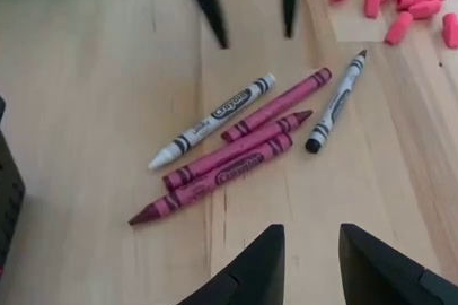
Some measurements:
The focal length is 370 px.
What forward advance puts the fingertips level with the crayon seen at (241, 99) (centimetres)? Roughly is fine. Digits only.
12
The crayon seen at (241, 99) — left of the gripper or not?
Yep.
